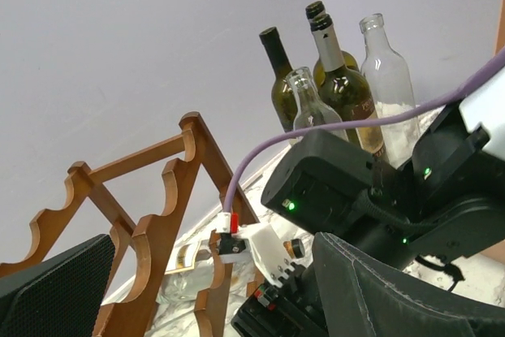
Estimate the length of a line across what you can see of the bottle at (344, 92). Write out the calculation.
True size ≈ 6.1 cm
Endpoints: (325, 103), (365, 81)
Apparent size = √((365 - 325)² + (103 - 81)²) = 46 px
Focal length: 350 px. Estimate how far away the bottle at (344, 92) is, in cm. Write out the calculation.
Depth = focal length · true size / apparent size = 350 · 6.1 / 46 = 46.4 cm
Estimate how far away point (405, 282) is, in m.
0.092
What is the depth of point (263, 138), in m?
0.815
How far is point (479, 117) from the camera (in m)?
0.192
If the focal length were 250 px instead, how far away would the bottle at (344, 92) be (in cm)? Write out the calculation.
Depth = focal length · true size / apparent size = 250 · 6.1 / 46 = 33.2 cm
